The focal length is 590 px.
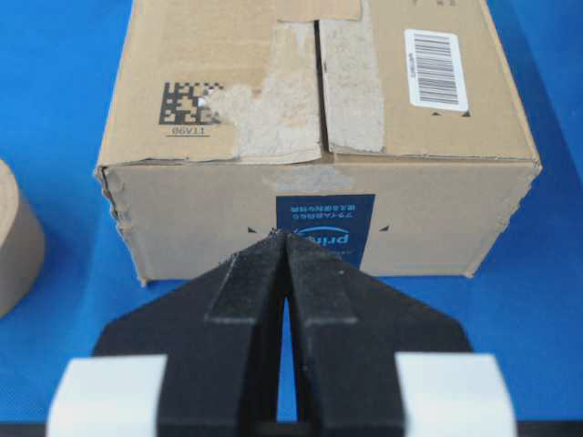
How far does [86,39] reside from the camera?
0.475m

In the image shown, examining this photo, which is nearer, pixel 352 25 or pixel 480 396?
pixel 480 396

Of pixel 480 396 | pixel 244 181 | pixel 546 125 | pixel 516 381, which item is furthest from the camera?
pixel 546 125

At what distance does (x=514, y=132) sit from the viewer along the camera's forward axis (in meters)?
0.281

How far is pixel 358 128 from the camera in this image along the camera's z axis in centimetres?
27.6

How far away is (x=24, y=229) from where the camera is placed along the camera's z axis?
328mm

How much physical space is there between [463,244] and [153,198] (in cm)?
16.7

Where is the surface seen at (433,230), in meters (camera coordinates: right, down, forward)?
(0.077, 0.003, 0.313)

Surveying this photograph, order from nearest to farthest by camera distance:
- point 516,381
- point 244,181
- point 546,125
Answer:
point 244,181 < point 516,381 < point 546,125

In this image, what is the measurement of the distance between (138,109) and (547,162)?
0.287 metres

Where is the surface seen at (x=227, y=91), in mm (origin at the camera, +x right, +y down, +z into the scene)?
(-30, -66, 292)

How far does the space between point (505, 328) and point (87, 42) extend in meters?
0.376

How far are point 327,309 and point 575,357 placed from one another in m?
0.291

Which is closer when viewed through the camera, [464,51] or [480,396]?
[480,396]

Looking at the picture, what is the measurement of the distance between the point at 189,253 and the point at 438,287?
5.78 inches

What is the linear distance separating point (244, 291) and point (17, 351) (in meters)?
0.268

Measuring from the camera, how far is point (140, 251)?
1.038ft

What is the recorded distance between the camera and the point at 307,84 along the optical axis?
0.966 feet

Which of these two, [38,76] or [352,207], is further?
[38,76]

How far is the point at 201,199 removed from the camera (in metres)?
0.284

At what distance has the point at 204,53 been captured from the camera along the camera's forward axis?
12.21 inches

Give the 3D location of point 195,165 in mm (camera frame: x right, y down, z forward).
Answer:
(-42, -27, 266)

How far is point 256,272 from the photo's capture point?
108 millimetres
